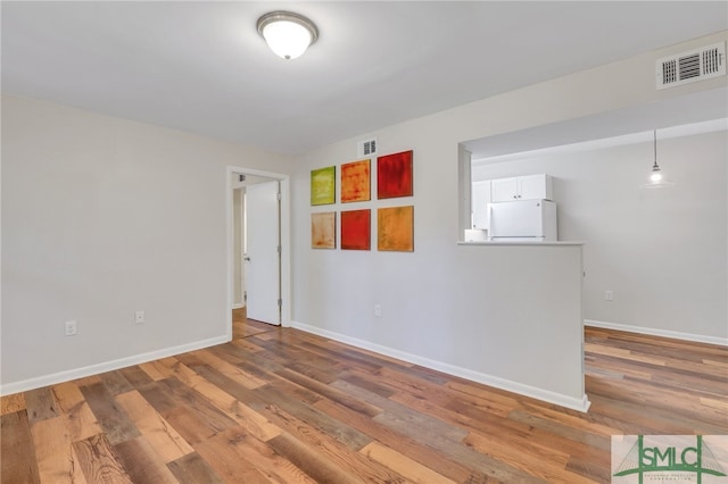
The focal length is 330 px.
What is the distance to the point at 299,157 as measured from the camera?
176 inches

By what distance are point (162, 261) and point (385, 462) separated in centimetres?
289

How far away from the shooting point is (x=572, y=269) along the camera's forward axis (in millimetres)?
2400

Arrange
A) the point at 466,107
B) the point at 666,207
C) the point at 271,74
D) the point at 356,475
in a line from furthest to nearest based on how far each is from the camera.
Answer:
the point at 666,207 → the point at 466,107 → the point at 271,74 → the point at 356,475

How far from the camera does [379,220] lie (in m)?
3.54

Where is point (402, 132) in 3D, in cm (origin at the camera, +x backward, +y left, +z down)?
(-331, -38, -110)

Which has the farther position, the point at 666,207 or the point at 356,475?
the point at 666,207

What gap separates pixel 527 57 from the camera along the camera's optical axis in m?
2.12

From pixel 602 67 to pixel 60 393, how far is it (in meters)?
4.63

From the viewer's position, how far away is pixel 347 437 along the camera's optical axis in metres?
1.99

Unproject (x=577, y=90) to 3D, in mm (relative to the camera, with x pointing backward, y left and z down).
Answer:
(-2334, -1505, -1072)

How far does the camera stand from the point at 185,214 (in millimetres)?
3562

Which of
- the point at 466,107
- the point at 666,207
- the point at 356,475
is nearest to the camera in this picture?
the point at 356,475

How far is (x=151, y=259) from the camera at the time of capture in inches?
131

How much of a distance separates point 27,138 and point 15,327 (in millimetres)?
1519

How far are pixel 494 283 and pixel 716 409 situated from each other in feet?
5.42

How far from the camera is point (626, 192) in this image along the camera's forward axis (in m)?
4.25

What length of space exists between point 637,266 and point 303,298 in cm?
430

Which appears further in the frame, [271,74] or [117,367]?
[117,367]

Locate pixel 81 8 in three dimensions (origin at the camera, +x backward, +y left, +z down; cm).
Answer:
(-165, 141, -116)

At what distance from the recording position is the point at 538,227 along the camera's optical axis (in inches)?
169

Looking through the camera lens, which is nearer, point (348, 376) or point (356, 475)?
point (356, 475)

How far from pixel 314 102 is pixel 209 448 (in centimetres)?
257
